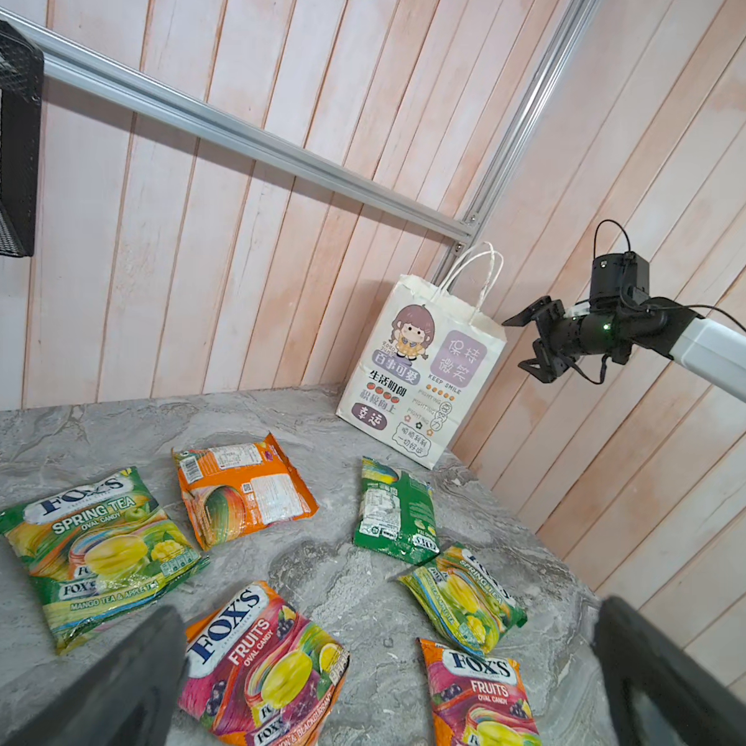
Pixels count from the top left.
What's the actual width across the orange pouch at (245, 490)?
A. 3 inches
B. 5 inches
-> B
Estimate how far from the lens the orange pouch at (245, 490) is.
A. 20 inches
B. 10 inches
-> A
